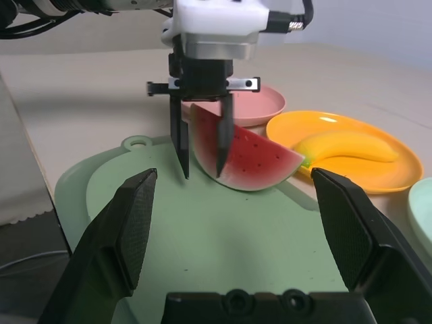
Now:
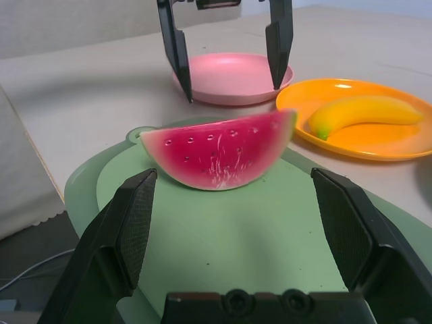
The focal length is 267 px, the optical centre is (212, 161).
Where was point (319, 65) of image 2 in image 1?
[311, 97]
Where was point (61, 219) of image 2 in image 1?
[40, 220]
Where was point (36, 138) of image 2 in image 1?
[33, 135]
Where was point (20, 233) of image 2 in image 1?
out of view
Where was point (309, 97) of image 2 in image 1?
[298, 126]
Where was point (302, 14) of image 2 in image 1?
[301, 49]
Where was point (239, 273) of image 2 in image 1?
[214, 282]
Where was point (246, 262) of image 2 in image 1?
[222, 272]
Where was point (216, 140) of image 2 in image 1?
moved
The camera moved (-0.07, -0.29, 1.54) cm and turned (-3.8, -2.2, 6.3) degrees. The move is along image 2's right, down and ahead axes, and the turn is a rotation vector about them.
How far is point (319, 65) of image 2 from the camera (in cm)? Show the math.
In image 1: (311, 97)
Lens distortion: small
Corrected for the turn = (311, 97) rotated by (3.8, 2.2, -6.3) degrees = (316, 65)
Parallax in x = 316 - 319 = -3 px, too small to triangulate
Estimated depth ≈ 50.0 cm
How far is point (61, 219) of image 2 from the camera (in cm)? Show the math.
In image 1: (40, 220)
Lens distortion: small
Corrected for the turn = (40, 220) rotated by (3.8, 2.2, -6.3) degrees = (63, 218)
Parallax in x = 63 - 61 = 2 px, too small to triangulate
Estimated depth ≈ 114.4 cm
